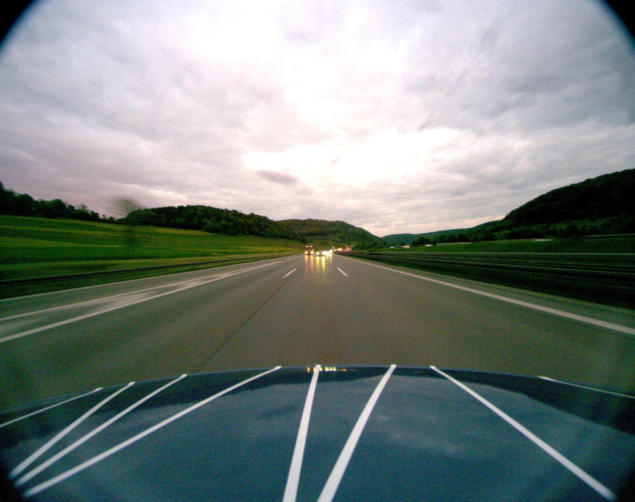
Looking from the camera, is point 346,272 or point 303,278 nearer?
point 303,278

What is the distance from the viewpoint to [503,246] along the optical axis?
3475 centimetres

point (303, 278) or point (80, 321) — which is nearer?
point (80, 321)

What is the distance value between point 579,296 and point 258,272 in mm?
16345

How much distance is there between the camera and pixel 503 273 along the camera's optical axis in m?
8.24

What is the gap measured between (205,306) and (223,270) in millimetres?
14173

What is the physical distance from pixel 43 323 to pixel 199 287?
5.23 metres

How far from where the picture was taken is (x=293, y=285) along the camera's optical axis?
35.0 ft

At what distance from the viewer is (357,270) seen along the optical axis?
17.4m

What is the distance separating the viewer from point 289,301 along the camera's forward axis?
24.3 feet

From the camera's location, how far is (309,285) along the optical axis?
35.0 feet

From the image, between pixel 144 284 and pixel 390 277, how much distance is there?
14.2 m

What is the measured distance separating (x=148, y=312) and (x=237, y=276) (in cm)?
854

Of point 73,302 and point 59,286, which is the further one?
point 59,286

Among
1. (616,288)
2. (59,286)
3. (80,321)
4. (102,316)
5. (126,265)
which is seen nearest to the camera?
(616,288)

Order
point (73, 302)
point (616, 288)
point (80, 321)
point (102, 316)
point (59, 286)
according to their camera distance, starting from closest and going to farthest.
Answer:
point (616, 288) < point (80, 321) < point (102, 316) < point (73, 302) < point (59, 286)

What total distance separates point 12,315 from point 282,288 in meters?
8.41

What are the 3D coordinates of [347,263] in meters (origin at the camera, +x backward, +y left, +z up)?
(-25.20, -3.23, -1.17)

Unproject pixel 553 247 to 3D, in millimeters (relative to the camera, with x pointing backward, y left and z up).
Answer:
(-27087, -28536, 768)

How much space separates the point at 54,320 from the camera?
6.07 metres

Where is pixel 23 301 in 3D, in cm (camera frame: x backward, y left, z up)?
(-928, 1231, -198)

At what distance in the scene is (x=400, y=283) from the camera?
1074 cm

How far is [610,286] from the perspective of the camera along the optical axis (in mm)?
5207
